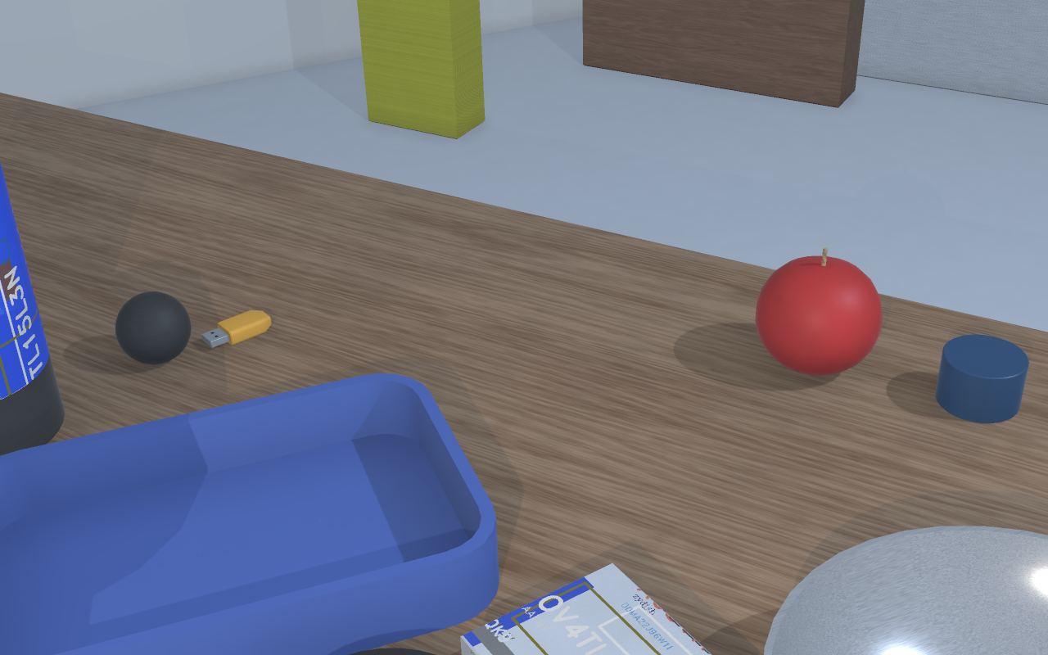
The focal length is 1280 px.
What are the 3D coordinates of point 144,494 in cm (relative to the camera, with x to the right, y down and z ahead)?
(-19.2, 8.4, 64.7)

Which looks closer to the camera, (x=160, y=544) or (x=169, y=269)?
(x=160, y=544)

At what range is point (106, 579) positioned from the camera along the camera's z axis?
0.59 m

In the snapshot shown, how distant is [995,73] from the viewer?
10.682ft

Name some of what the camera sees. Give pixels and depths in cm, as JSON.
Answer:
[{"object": "plug", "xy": [238, 328], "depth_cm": 77.1}]

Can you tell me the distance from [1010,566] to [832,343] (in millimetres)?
183

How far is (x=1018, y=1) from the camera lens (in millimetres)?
3147

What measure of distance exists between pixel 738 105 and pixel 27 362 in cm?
280.5

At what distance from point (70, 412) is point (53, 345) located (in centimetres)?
7.8

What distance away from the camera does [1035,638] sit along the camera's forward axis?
52.9 centimetres

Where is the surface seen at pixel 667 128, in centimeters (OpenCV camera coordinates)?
(35.5, -49.3, 317.1)

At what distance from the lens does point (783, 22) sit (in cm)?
321.5

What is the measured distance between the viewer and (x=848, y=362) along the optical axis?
0.70 metres

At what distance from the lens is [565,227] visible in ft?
2.94

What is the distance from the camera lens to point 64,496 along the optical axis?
638 mm

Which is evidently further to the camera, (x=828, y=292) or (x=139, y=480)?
(x=828, y=292)

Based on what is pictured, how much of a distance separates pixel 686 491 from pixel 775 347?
0.11 m
